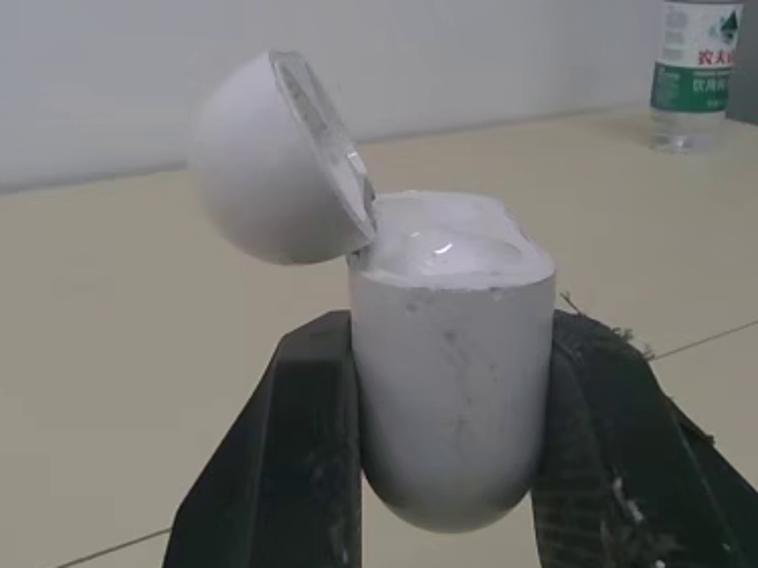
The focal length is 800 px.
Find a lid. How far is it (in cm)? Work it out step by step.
Pixel: (281, 182)
Opposite edges: (230, 76), (321, 259)
Size in the image = √((321 - 230)² + (259 - 76)²) = 204 px
True size ≈ 2.0 cm
Distance from the camera = focal length · true size / size in the image = 800 · 2.0 / 204 = 7.8 cm
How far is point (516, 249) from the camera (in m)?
0.08
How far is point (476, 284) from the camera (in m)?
0.07
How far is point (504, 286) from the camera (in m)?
0.07
